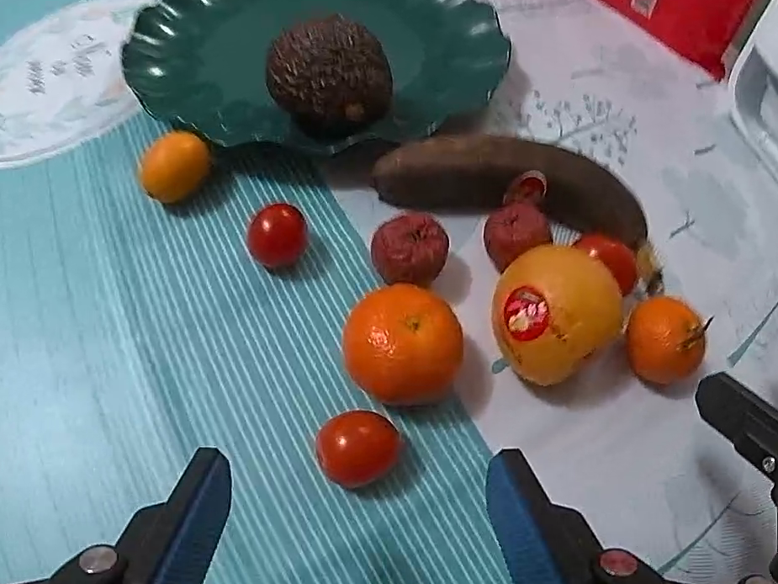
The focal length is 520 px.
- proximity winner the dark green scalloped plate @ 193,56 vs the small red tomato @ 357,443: small red tomato
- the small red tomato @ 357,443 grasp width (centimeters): 3
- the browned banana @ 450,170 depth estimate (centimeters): 23
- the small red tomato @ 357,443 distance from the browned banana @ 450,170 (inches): 5
